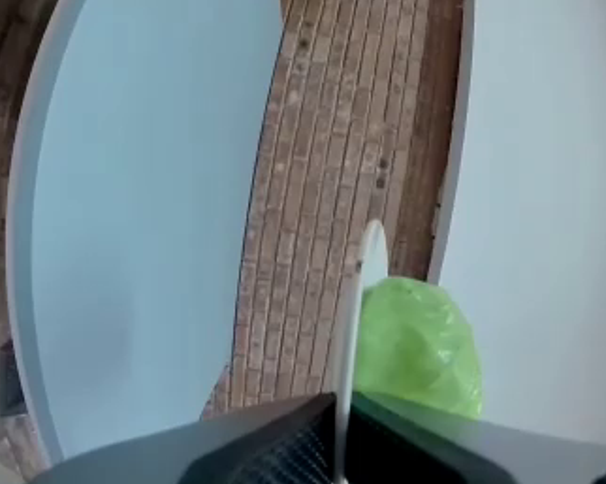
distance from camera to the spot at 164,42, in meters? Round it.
0.29 meters

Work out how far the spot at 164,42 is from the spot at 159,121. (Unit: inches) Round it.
4 inches

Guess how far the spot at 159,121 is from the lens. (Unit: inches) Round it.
13 inches

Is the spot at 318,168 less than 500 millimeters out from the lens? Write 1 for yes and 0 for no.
0

